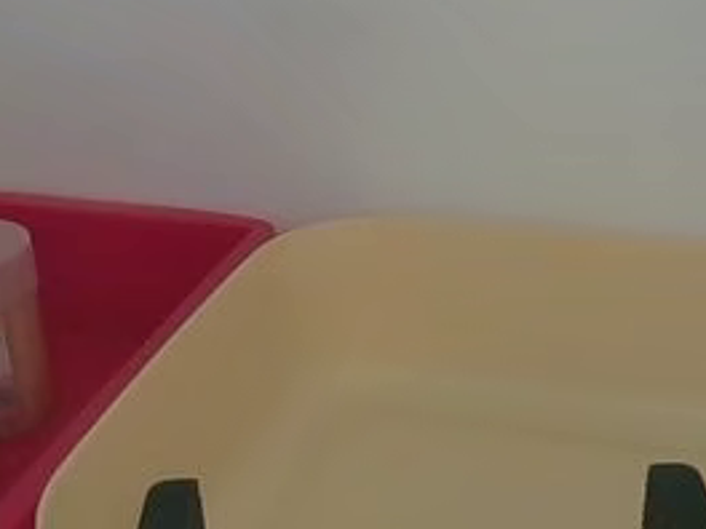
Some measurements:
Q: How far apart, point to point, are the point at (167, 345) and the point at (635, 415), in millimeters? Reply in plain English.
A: The distance from the point at (167, 345) to the point at (635, 415) is 198 millimeters.
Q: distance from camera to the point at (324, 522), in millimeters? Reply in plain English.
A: From where the picture was taken, the point at (324, 522) is about 389 millimeters away.
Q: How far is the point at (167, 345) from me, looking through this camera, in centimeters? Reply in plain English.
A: The estimated depth of the point at (167, 345) from the camera is 34.7 centimeters.
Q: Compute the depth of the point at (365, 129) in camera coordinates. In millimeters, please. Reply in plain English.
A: The range from the camera to the point at (365, 129) is 447 millimeters.
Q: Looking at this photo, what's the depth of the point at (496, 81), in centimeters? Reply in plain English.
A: From the lens, the point at (496, 81) is about 42.3 centimeters away.
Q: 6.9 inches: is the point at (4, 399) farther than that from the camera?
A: yes
